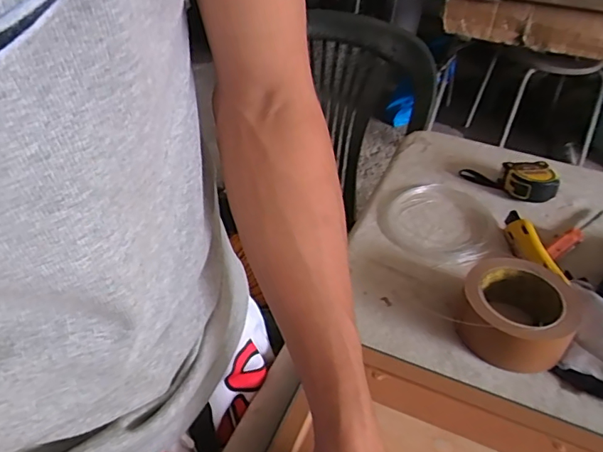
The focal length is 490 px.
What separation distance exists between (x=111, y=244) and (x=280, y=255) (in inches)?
4.66

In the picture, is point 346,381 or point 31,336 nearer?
point 31,336

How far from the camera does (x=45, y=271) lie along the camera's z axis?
0.673 feet

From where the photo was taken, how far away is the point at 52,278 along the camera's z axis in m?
0.209

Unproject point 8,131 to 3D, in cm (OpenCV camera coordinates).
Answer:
(-9.6, -3.1, 16.3)

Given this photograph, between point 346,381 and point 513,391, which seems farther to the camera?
point 513,391

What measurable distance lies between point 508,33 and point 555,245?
1.609 metres

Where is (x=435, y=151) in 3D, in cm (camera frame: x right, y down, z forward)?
(22.2, -12.3, 81.2)

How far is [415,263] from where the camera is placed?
0.589m

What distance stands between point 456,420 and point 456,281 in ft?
0.601

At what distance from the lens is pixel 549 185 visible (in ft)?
2.214

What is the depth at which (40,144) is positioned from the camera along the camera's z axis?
172 millimetres

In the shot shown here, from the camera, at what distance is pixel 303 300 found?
0.310 m

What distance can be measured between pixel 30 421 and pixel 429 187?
57.6cm

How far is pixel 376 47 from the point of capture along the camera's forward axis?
3.475ft

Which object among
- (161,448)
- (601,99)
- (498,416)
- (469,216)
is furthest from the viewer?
(601,99)

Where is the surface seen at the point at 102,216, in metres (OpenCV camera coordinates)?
(-0.083, -0.004, 0.207)

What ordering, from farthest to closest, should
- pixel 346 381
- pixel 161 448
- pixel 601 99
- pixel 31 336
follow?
pixel 601 99, pixel 161 448, pixel 346 381, pixel 31 336

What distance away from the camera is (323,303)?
311 mm

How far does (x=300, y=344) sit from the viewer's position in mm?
314

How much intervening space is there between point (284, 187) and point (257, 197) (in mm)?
20

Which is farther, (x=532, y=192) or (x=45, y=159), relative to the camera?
(x=532, y=192)

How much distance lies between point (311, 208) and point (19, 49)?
0.191 metres
